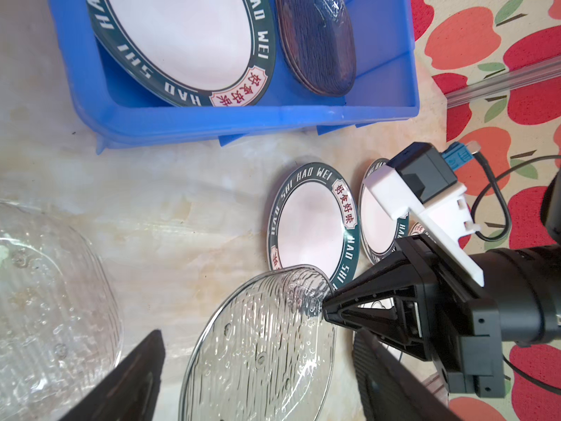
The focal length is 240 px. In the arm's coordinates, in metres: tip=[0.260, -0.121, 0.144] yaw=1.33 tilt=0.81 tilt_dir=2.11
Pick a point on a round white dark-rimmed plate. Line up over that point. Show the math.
Round white dark-rimmed plate: at (196, 48)
Where the gripper would land: (163, 279)
Error right in the image ≈ 0.018 m
Error up in the image ≈ 0.189 m
Image right, in the arm's axes = (cos(yaw), sin(yaw)) = (cos(1.33), sin(1.33)) = (0.238, 0.971)
Image up, in the arm's axes = (-sin(yaw), cos(yaw)) = (-0.971, 0.238)
Move = error right × image right + error up × image up = 0.018 × (0.238, 0.971) + 0.189 × (-0.971, 0.238) = (-0.179, 0.062) m
New position = tip + move = (0.260, -0.121) + (-0.179, 0.062) = (0.081, -0.059) m
Length of the move = √((-0.179)² + 0.062²) = 0.189 m
Lined up before the move (within 0.02 m)? 0.189 ≥ 0.02, so no
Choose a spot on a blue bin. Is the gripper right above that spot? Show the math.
Blue bin: at (130, 119)
Where the gripper would land: (163, 279)
Error right in the image ≈ -0.043 m
Error up in the image ≈ 0.086 m
Image right, in the arm's axes = (cos(yaw), sin(yaw)) = (cos(1.33), sin(1.33)) = (0.238, 0.971)
Image up, in the arm's axes = (-sin(yaw), cos(yaw)) = (-0.971, 0.238)
Move = error right × image right + error up × image up = -0.043 × (0.238, 0.971) + 0.086 × (-0.971, 0.238) = (-0.094, -0.021) m
New position = tip + move = (0.260, -0.121) + (-0.094, -0.021) = (0.166, -0.142) m
Length of the move = √((-0.094)² + (-0.021)²) = 0.096 m
Lined up (within 0.02 m)? 0.096 ≥ 0.02, so no
